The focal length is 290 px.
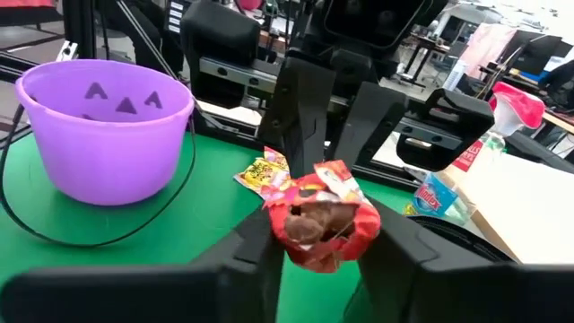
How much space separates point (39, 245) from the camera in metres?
0.29

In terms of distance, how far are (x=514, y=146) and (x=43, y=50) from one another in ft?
14.45

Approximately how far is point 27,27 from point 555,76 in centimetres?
530.6

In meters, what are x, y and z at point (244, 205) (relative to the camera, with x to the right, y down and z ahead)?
(-0.062, 0.067, 0.439)

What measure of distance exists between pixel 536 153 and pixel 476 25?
2.39 meters

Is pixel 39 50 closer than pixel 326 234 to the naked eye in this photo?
No

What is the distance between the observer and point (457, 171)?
42.0 cm

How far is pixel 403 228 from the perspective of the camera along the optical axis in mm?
74

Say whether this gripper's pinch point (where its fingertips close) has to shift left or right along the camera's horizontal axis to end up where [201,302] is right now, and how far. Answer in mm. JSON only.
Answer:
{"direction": "left", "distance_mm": 21}

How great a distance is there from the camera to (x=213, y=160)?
0.51 m

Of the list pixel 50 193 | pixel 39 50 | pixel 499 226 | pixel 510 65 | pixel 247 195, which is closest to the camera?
pixel 50 193

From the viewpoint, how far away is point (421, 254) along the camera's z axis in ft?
0.20

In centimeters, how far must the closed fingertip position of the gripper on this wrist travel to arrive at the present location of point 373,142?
8.1

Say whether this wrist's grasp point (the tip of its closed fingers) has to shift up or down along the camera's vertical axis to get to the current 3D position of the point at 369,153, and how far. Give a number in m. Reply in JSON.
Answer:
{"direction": "up", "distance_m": 0.023}

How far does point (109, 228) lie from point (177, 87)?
200 millimetres

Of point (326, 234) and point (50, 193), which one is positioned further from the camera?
point (50, 193)

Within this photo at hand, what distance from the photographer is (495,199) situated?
26.54 inches

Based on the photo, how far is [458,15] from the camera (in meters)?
4.33

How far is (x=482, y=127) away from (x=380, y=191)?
434 millimetres

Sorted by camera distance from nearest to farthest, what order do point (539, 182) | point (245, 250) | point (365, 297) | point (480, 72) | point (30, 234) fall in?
point (245, 250)
point (365, 297)
point (30, 234)
point (539, 182)
point (480, 72)

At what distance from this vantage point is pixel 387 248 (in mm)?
72

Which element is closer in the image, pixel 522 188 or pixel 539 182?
pixel 522 188

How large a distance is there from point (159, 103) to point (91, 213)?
0.17 meters

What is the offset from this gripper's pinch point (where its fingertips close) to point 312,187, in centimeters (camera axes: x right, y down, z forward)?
(-0.3, -1.1, -2.5)

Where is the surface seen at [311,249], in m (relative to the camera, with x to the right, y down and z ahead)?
(0.007, 0.025, 0.082)

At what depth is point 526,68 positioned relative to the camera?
10.193 feet

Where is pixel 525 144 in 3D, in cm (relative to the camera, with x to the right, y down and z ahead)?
(236.1, -15.3, 282.5)
